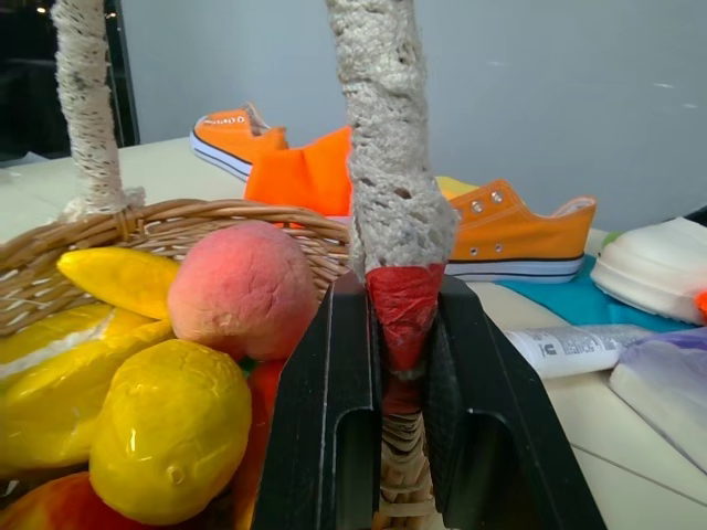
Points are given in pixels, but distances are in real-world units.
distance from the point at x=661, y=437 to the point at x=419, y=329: 25cm
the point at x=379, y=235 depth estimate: 7cm
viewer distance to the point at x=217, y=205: 23cm
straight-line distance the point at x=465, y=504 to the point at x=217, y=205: 19cm
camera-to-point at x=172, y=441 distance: 13cm
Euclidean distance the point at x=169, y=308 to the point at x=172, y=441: 7cm
